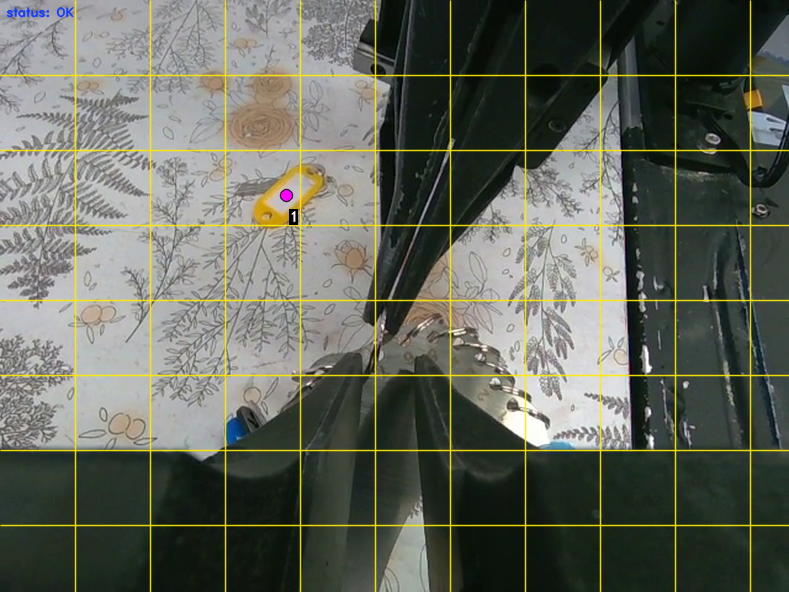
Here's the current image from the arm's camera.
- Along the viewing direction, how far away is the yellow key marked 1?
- 0.276 m
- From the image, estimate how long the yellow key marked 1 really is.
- 0.049 m
